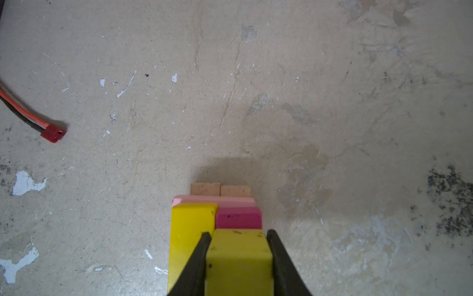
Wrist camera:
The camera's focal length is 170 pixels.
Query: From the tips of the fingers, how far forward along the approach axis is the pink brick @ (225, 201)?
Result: ~2.8 cm.
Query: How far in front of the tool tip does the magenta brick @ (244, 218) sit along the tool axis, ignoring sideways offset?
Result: ~1.3 cm.
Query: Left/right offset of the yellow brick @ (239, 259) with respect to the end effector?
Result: 0.2 cm right.
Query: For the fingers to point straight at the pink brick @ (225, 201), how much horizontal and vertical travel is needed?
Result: 0.6 cm left; 0.1 cm up.
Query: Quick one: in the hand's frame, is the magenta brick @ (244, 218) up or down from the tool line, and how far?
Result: 0.3 cm up.
